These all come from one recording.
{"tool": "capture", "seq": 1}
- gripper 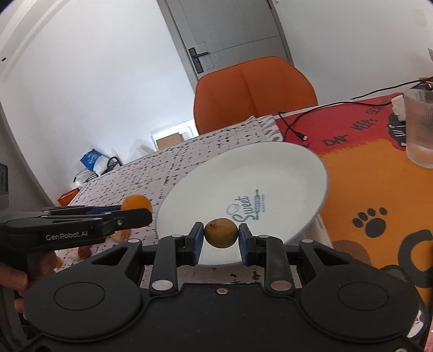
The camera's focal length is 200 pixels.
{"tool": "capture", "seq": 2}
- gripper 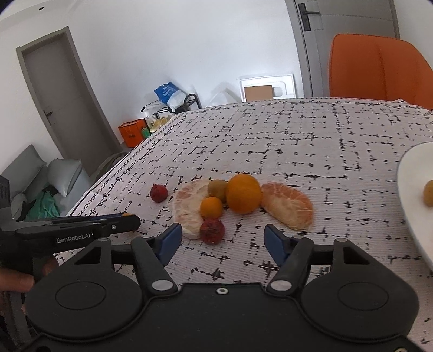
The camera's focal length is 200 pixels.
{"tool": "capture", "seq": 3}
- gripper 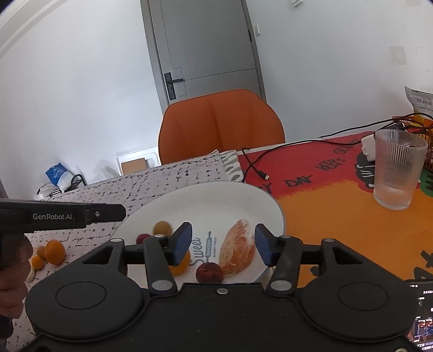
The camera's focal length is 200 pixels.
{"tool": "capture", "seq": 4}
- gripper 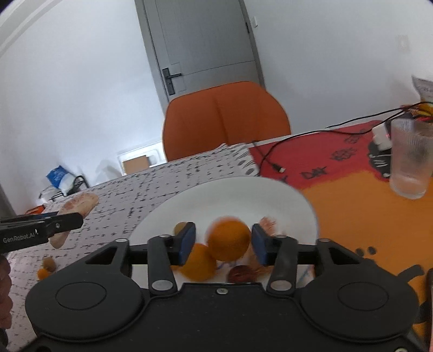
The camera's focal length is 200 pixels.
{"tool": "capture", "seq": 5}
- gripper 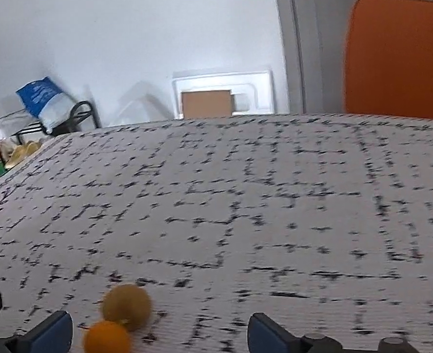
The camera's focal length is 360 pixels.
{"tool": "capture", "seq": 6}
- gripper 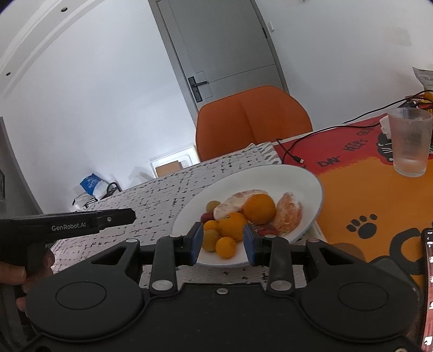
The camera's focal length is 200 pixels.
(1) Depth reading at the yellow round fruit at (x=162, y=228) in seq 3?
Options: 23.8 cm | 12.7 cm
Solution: 23.8 cm
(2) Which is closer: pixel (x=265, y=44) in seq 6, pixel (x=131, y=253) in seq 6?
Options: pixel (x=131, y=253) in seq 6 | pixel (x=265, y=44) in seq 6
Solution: pixel (x=131, y=253) in seq 6
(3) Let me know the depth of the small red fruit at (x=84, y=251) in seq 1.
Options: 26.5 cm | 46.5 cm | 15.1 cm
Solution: 26.5 cm
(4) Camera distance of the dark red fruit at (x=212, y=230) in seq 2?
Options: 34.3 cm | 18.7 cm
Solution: 18.7 cm
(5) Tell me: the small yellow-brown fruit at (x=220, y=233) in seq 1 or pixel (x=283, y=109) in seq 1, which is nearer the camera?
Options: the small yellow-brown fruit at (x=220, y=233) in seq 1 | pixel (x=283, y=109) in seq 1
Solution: the small yellow-brown fruit at (x=220, y=233) in seq 1
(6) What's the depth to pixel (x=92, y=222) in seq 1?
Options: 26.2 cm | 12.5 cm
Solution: 12.5 cm
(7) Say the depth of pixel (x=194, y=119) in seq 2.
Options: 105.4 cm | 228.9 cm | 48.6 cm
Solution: 48.6 cm
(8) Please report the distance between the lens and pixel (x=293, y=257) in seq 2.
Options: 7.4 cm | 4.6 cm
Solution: 7.4 cm
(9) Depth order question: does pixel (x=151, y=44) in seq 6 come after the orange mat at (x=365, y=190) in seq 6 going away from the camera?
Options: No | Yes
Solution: Yes
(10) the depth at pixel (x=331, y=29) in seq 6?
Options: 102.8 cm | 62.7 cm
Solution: 62.7 cm
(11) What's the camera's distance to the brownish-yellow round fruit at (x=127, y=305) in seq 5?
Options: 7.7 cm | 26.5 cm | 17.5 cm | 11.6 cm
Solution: 17.5 cm
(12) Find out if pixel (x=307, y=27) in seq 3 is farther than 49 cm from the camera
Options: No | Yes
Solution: Yes
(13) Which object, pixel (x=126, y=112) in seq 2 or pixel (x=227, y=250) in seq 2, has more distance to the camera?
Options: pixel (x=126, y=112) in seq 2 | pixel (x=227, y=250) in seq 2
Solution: pixel (x=126, y=112) in seq 2
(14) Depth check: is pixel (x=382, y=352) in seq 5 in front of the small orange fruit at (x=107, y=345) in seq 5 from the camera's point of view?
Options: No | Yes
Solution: Yes
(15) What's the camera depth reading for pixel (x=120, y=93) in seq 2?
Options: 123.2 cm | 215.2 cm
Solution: 215.2 cm
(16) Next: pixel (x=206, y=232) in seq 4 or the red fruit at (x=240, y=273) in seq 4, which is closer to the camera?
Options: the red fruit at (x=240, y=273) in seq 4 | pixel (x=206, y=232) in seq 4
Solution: the red fruit at (x=240, y=273) in seq 4
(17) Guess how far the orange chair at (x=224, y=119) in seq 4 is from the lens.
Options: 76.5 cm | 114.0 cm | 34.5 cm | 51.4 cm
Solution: 76.5 cm
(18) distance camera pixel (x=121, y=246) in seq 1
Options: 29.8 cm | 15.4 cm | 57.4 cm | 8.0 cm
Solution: 8.0 cm
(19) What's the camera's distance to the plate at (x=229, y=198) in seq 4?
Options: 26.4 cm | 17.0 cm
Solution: 26.4 cm
